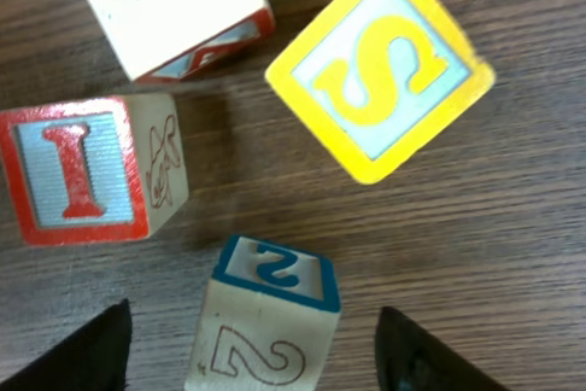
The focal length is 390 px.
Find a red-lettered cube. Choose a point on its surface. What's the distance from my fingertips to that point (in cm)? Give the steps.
Where the fingertips would meet: at (252, 325), depth ≈ 9.5 cm
Red-lettered cube: at (89, 151), depth ≈ 7.8 cm
Ahead = object depth - fingertip depth = 7.8 - 9.5 = -1.7 cm
Right of the fingertips ≈ -3.3 cm
Down from the fingertips ≈ -4.1 cm
Total distance = sqrt(ahead^2 + right^2 + down^2) = sqrt((-1.7)^2 + (-3.3)^2 + (-4.1)^2) = 5.5 cm
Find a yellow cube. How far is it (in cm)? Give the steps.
Position in the image: (379, 74)
Opposite edges: (312, 130), (447, 12)
Span in pixels = sqrt((447 - 312)^2 + (130 - 12)^2) = 179 px
True span ≈ 2.9 cm
Distance = focal length * true span / span in pixels = 390 * 2.9 / 179 = 6.3 cm
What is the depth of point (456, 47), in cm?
6.5
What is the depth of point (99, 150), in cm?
7.8
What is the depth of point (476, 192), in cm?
10.0
